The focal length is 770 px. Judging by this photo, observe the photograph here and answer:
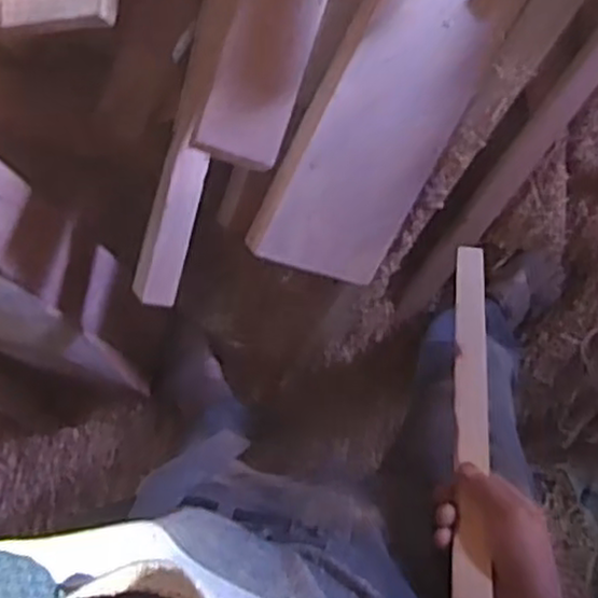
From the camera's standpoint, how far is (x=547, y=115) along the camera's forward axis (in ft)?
3.633

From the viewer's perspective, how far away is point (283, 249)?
1056 mm

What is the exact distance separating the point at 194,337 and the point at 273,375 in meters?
0.151

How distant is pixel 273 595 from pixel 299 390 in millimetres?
925

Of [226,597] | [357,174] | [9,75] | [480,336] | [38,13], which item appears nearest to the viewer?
[226,597]

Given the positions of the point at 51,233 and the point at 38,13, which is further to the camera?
the point at 51,233

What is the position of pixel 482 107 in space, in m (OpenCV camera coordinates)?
(0.255, -0.268, 1.052)

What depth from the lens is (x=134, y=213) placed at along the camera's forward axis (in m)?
1.124

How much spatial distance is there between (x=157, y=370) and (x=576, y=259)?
0.731 metres

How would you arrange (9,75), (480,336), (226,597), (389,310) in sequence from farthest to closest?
(389,310)
(9,75)
(480,336)
(226,597)

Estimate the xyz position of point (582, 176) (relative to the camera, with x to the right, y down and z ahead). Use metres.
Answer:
(0.455, -0.199, 1.227)

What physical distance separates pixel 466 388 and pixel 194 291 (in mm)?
657

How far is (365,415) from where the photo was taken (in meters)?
1.347

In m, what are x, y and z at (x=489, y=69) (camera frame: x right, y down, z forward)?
(0.261, -0.315, 1.031)

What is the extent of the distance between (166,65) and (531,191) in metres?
0.573

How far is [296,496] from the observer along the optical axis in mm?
738

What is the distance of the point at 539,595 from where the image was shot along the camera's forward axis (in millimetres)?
608

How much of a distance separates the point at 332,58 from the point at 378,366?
21.90 inches

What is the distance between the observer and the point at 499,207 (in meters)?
1.181

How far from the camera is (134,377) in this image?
129.7 cm

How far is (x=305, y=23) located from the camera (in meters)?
0.827

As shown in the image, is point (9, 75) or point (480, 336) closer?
point (480, 336)

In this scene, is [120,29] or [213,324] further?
[213,324]
